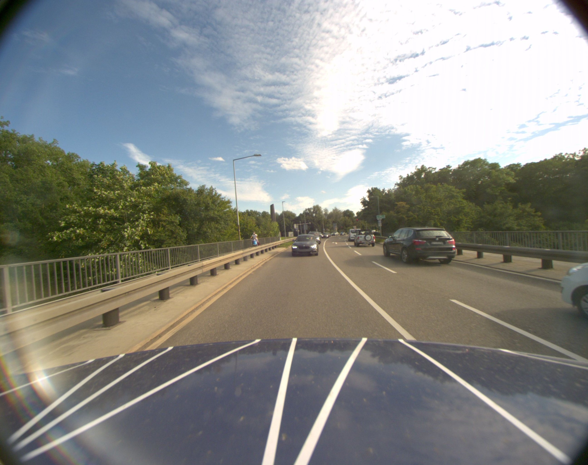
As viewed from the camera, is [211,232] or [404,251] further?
[211,232]

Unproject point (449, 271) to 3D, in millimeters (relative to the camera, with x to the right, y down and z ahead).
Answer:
(6109, 1441, 8163)

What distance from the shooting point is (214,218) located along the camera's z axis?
18.4m

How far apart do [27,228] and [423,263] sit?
1363 inches

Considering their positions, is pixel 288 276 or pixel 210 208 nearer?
pixel 288 276

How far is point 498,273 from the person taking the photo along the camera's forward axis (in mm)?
7255

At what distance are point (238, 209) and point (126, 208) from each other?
797 centimetres

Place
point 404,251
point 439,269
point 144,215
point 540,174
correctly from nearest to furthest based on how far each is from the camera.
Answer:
1. point 439,269
2. point 404,251
3. point 144,215
4. point 540,174

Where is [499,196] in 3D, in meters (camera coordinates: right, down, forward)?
(44.28, -8.36, 44.71)

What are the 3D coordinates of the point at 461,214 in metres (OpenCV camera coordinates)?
(25.00, -3.07, 31.10)

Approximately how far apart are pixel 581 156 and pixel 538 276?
6080 centimetres

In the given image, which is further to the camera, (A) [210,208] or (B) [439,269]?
(A) [210,208]

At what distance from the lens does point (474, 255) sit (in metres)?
11.0

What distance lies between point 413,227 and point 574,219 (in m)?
31.2

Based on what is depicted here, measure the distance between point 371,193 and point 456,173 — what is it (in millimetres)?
19220

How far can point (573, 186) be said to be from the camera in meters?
37.9

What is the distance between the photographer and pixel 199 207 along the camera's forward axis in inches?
774

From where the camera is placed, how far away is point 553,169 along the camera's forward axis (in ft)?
143

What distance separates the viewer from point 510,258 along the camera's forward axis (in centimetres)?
749

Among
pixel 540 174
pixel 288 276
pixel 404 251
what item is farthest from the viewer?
pixel 540 174

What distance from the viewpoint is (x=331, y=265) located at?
10245 mm

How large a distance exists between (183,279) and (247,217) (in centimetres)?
3010

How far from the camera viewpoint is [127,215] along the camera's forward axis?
1532 centimetres
